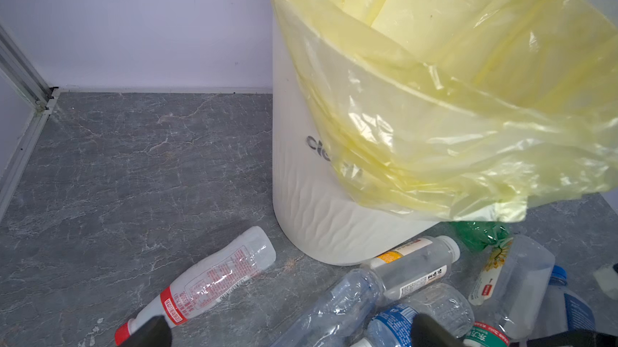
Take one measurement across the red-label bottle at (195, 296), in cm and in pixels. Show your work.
Physical size: about 5.3 cm
Opposite edges: (180, 275), (206, 311)
Size in pixels = sqrt((206 - 180)^2 + (311 - 275)^2) = 44 px
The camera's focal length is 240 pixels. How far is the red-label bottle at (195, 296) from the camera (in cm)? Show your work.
Distance from the camera = focal length * physical size / size in pixels = 240 * 5.3 / 44 = 28.9 cm
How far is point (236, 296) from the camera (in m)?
0.341
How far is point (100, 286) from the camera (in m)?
0.328
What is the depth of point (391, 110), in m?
0.122
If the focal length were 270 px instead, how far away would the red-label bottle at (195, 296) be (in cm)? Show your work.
Distance from the camera = focal length * physical size / size in pixels = 270 * 5.3 / 44 = 32.5 cm
